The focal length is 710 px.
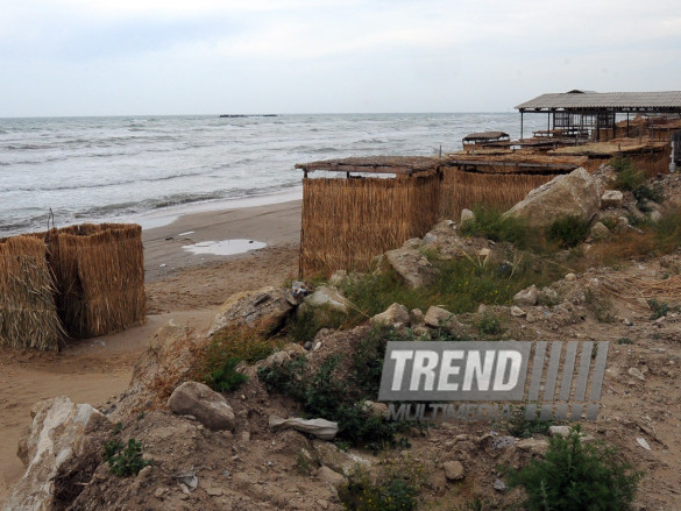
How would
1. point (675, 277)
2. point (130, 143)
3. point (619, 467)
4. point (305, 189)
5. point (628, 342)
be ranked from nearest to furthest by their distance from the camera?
point (619, 467) < point (628, 342) < point (675, 277) < point (305, 189) < point (130, 143)

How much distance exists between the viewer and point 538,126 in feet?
235

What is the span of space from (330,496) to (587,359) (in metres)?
2.91

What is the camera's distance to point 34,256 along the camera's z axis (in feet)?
25.4

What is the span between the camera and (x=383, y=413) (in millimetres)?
4568

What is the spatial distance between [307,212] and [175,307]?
2.44 m

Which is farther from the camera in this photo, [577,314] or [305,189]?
[305,189]

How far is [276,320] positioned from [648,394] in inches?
119

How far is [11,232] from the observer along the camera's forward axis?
652 inches

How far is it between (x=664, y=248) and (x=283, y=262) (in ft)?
21.2

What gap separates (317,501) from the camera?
3587 mm

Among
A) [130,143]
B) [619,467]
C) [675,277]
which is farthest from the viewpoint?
[130,143]

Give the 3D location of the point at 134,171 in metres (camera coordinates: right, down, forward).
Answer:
(-8.70, -3.54, 30.08)

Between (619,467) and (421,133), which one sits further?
(421,133)

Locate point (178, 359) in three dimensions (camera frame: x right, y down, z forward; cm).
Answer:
(-107, 69, 472)

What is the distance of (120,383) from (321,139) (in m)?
49.3

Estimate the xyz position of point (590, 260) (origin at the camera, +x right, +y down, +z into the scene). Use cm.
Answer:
(296, 5, 845)

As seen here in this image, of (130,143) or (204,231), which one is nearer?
(204,231)

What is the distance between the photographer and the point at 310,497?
3.60m

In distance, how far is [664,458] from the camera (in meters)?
4.28

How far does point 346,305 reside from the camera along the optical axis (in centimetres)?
646

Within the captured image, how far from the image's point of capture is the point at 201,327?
8163mm

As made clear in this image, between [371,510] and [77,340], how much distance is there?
18.2ft
